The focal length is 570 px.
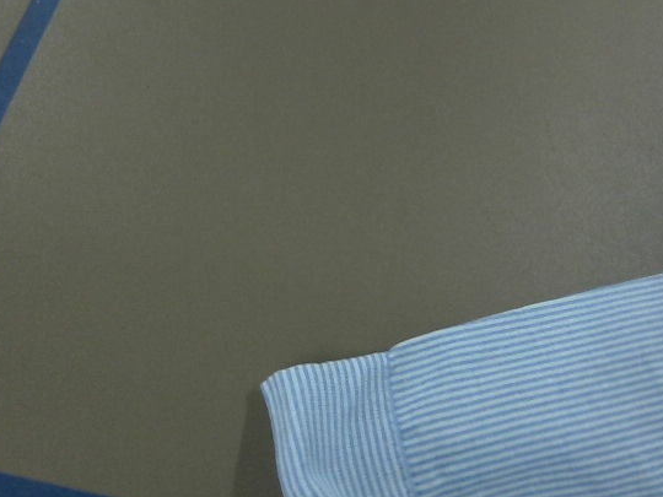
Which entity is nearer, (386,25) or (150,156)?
(150,156)

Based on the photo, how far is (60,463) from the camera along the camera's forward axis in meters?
0.162

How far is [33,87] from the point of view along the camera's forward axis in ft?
0.653

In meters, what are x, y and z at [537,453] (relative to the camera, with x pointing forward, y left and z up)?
(0.177, -0.063, -0.063)

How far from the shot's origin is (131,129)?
0.199 m

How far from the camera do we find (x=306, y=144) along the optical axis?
207 millimetres

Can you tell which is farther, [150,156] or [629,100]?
[629,100]

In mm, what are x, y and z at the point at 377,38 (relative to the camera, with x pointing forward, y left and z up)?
(227, -18, 84)

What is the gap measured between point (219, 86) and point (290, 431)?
0.409 ft

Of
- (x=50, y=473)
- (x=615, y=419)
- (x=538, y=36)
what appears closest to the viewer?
(x=50, y=473)

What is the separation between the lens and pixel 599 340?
19.5 centimetres

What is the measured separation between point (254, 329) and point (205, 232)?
37 millimetres

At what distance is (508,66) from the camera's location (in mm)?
231

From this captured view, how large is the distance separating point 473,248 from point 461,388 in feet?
0.163

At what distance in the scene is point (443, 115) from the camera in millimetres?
219

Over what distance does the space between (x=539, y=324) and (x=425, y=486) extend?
2.61 inches

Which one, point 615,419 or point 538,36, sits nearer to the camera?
point 615,419

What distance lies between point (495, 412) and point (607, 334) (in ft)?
0.166

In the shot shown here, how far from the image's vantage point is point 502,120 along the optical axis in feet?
0.729

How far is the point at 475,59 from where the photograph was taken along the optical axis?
0.230 meters

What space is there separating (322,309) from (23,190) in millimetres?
106

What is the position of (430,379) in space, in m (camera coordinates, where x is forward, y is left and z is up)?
(0.181, -0.031, -0.041)

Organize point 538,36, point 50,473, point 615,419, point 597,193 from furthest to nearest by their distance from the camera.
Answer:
1. point 538,36
2. point 597,193
3. point 615,419
4. point 50,473
